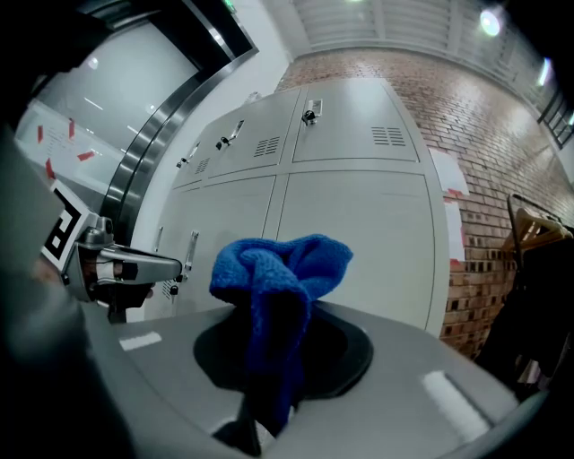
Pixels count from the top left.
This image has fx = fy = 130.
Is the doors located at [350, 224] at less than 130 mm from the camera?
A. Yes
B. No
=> B
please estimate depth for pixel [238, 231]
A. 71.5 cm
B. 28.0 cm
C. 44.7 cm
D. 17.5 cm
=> B
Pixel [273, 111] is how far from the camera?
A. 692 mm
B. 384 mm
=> B
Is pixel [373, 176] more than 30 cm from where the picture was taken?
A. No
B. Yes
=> A
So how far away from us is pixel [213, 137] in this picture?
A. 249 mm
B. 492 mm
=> B
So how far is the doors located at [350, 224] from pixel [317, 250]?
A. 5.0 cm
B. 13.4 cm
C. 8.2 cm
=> B
